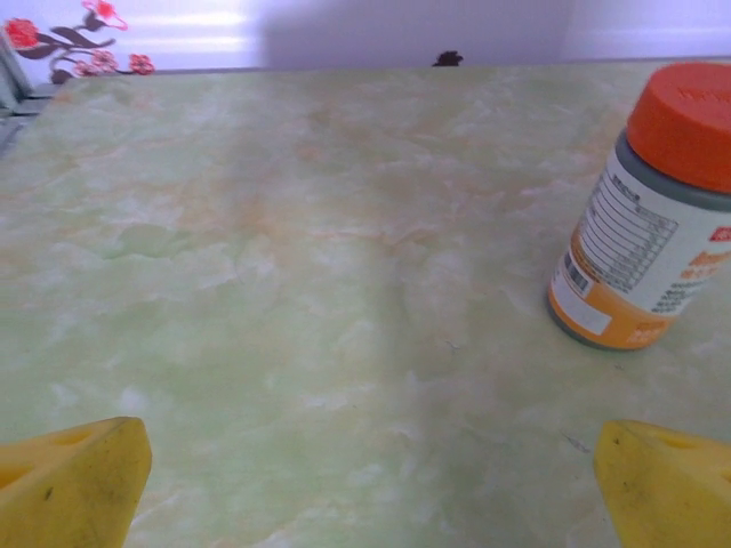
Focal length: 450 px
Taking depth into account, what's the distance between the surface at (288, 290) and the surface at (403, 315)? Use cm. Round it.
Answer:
The distance is about 6 cm.
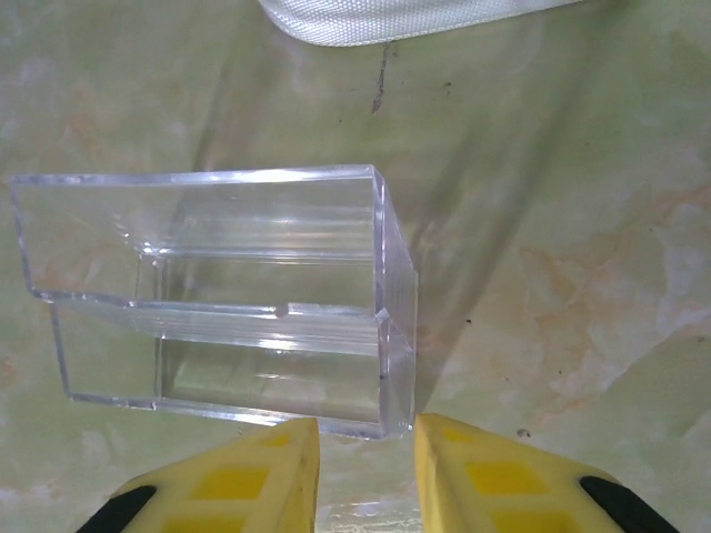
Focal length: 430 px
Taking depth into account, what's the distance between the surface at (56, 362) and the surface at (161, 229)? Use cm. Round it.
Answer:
The distance is about 8 cm.
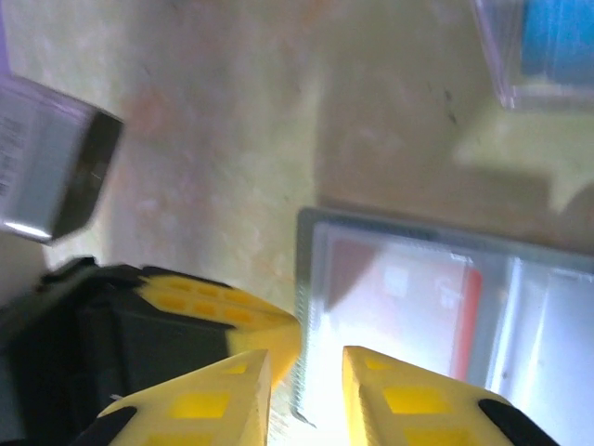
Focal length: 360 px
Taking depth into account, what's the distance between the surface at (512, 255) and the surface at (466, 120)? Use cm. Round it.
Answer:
The distance is about 4 cm.
